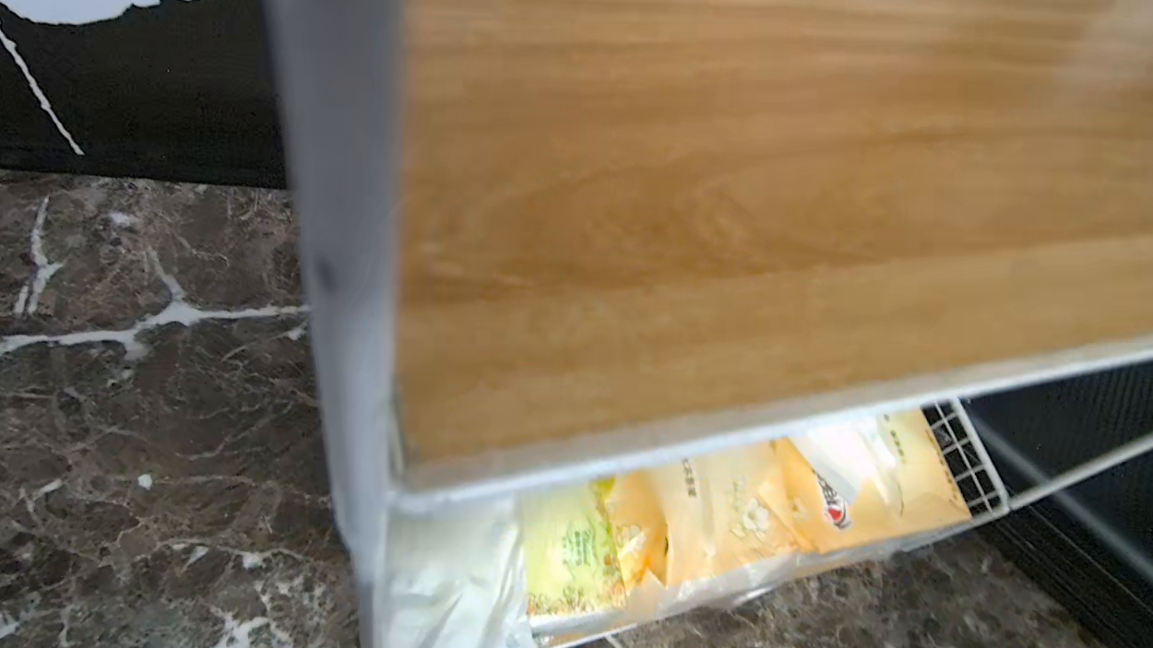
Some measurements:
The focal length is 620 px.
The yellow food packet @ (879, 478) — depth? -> 0.295 m
